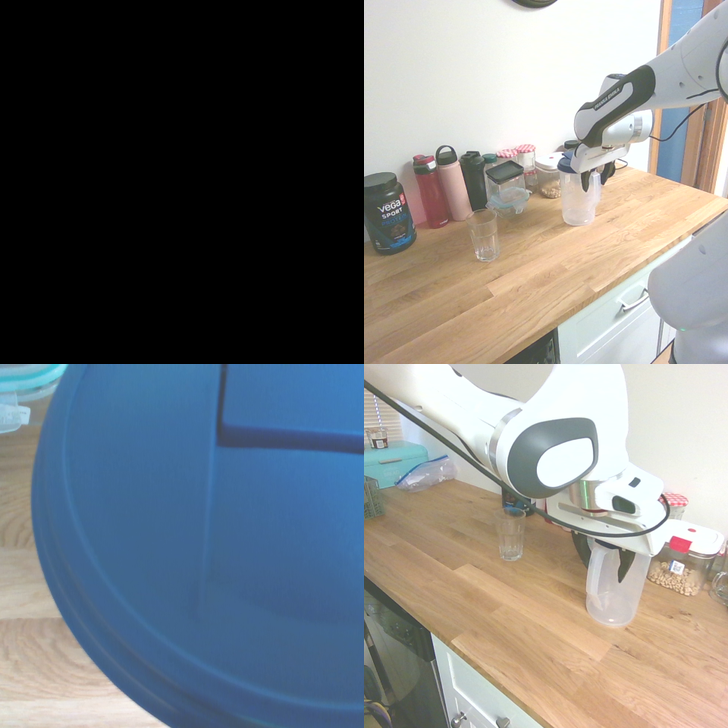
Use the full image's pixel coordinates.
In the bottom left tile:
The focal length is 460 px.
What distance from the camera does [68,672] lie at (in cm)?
29.0

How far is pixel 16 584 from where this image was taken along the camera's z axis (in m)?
0.31

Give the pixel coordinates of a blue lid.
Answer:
(247, 554)

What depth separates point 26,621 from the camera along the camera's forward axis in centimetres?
30.0

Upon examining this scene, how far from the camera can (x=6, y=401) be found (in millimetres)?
299

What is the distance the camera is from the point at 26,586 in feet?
1.01

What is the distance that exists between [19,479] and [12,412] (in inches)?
1.96

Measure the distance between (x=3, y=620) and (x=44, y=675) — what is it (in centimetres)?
4.5

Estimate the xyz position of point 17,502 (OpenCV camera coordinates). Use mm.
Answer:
(-116, -31, 329)

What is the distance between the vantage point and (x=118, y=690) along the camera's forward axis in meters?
0.29

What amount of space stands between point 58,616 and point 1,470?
11.8 cm

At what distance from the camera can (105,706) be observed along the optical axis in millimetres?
284

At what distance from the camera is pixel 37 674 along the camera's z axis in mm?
289

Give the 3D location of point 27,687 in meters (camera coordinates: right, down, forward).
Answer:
(-0.095, 0.087, 0.287)

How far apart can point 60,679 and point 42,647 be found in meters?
0.02
